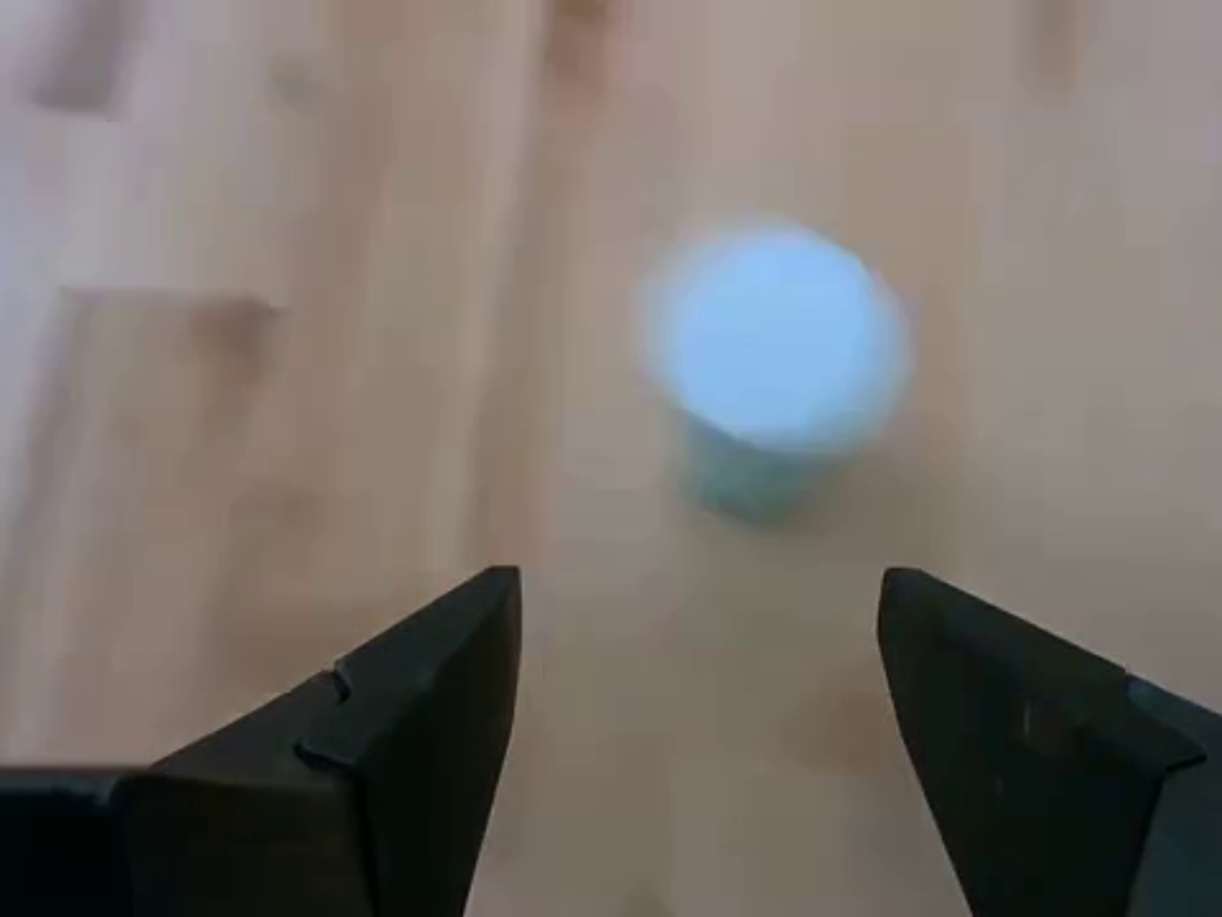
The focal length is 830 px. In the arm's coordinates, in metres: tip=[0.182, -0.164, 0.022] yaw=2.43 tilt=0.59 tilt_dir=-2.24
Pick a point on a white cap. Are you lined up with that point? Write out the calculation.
White cap: pixel (772, 362)
Where the gripper would land: (705, 623)
Gap right in the image ≈ 0.005 m
Gap up in the image ≈ 0.026 m
Image right, in the arm's axes = (cos(yaw), sin(yaw)) = (cos(2.43), sin(2.43)) = (-0.757, 0.653)
Image up, in the arm's axes = (-sin(yaw), cos(yaw)) = (-0.653, -0.757)
Move = gap right × image right + gap up × image up = 0.005 × (-0.757, 0.653) + 0.026 × (-0.653, -0.757) = (-0.021, -0.016) m
New position = tip + move = (0.182, -0.164) + (-0.021, -0.016) = (0.161, -0.180) m
Distance to move = √((-0.021)² + (-0.016)²) = 0.026 m
Lined up (within 0.02 m)? 0.026 ≥ 0.02, so no
